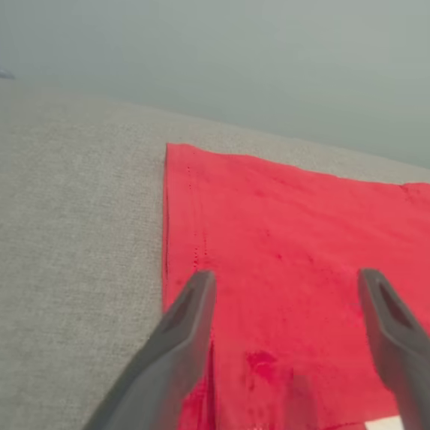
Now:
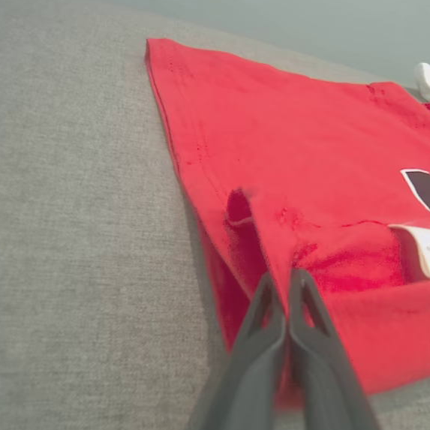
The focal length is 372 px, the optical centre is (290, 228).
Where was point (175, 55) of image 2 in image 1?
[199, 160]
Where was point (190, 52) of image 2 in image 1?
[217, 156]
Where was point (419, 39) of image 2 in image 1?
out of view
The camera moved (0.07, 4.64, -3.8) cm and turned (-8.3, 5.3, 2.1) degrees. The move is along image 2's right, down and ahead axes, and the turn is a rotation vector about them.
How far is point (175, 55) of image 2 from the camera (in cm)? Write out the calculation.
In image 1: (199, 160)
Lens distortion: small
Corrected for the turn = (199, 160) rotated by (8.3, -5.3, -2.1) degrees = (154, 104)
Disparity in y = 104 − 55 = 49 px
Pixels from centre = 104 − 228 = -124 px
Depth = (focal length × move down − pixels from centre × move ahead) / disparity = (372 × 4.64 − (-124) × (-3.8)) / 49 = (1726.08 − 471.2) / 49 = 1254.88 / 49 = 25.6 cm
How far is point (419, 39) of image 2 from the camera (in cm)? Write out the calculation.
In image 1: out of view, so can't triangulate
Depth ≈ 64.9 cm
